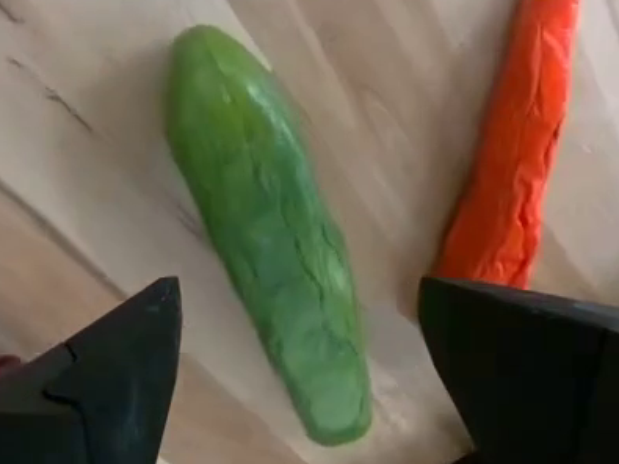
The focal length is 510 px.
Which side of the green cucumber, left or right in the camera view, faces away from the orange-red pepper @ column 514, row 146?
Left.
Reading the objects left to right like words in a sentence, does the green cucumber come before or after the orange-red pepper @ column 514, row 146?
Before.
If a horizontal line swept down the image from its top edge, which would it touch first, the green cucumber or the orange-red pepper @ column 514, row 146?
The orange-red pepper.
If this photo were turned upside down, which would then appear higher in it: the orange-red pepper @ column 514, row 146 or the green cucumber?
The green cucumber.
